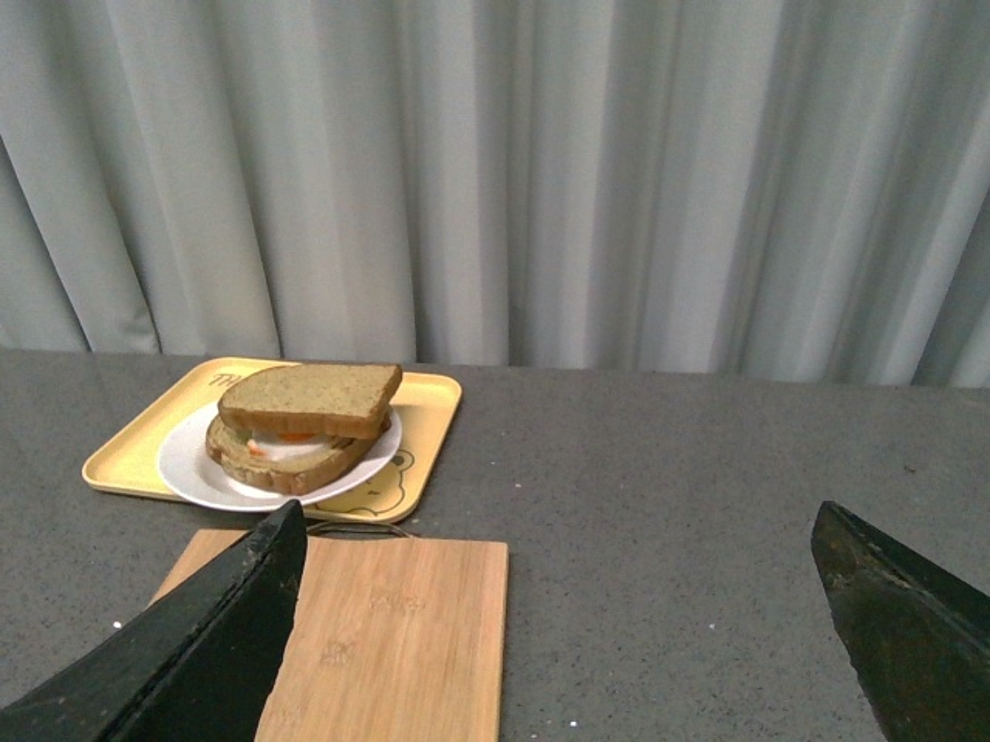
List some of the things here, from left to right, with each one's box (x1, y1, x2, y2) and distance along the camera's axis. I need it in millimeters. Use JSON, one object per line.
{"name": "gray curtain", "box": [0, 0, 990, 386], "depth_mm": 645}
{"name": "yellow tray", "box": [82, 357, 461, 522], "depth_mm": 651}
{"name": "wooden cutting board", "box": [156, 530, 507, 742], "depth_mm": 385}
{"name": "white plate", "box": [158, 403, 402, 512], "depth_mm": 520}
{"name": "sandwich", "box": [206, 363, 402, 495], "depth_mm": 515}

